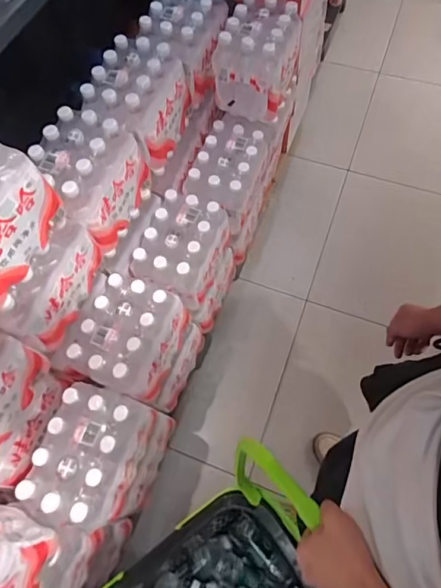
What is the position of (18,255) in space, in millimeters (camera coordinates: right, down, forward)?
(-353, -79, 798)

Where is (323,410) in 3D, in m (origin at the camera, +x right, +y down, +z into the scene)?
(0.339, 0.355, 1.482)

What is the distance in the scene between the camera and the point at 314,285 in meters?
1.636

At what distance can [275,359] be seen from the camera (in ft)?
5.101

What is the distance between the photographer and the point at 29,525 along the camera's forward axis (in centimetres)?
86.8

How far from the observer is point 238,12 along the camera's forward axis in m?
1.069

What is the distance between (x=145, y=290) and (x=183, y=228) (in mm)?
180

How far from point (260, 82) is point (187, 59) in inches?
8.03

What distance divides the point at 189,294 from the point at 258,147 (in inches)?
17.66

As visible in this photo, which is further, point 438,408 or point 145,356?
point 145,356

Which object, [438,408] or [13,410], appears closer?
[438,408]

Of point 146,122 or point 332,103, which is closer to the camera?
point 146,122

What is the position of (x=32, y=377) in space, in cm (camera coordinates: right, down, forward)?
(-38.1, 15.5, 97.2)

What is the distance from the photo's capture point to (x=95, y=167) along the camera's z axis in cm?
97.0

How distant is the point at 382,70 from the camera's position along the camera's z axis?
1.891 metres

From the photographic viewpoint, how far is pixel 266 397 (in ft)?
4.965

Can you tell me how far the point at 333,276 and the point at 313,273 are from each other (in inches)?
3.15

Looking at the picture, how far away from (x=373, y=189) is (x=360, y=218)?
0.143 meters

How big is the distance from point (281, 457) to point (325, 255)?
0.722 metres

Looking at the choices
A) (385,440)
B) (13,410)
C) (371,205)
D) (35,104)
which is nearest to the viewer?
(385,440)

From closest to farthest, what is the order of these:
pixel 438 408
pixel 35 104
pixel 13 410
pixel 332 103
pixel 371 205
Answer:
1. pixel 438 408
2. pixel 13 410
3. pixel 35 104
4. pixel 371 205
5. pixel 332 103

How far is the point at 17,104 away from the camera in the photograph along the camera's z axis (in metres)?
1.318

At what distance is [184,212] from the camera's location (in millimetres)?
1120
